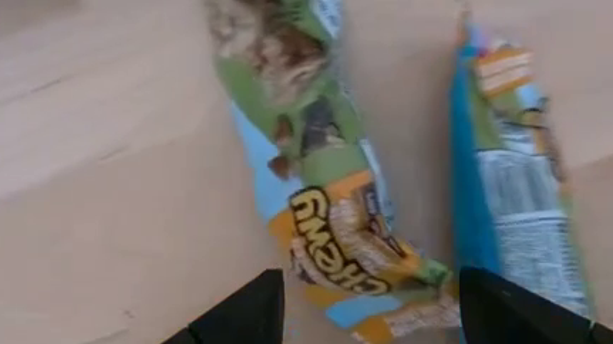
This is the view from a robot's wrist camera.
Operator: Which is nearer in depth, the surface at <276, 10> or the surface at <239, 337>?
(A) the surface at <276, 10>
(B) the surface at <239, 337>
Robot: (B)
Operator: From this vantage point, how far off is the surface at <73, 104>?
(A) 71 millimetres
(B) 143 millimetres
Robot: (B)
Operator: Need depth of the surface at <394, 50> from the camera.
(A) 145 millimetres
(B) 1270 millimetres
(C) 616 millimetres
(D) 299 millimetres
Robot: (A)
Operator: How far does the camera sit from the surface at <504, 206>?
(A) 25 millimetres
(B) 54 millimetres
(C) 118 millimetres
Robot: (C)
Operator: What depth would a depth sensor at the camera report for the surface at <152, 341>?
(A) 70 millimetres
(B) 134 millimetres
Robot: (B)
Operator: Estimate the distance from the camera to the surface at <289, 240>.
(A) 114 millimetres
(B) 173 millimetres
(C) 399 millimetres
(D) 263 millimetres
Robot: (A)
